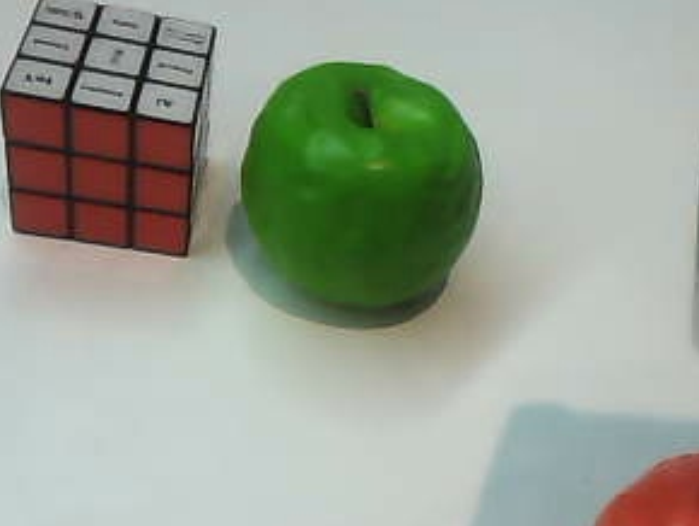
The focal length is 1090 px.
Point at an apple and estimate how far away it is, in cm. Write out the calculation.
Pixel: (365, 155)
Edge pixels: (361, 63), (361, 307)
Apparent size = 307 - 63 = 244 px
Real size ≈ 8.1 cm
Depth = focal length × real size / apparent size = 1090 × 8.1 / 244 = 36.2 cm
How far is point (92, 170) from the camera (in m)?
0.35
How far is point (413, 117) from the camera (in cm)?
35.3
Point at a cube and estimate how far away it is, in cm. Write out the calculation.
Pixel: (107, 83)
Edge pixels: (85, 239), (120, 8)
Apparent size = √((120 - 85)² + (239 - 8)²) = 234 px
Real size ≈ 7.8 cm
Depth = focal length × real size / apparent size = 1090 × 7.8 / 234 = 36.3 cm
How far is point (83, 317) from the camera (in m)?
0.35
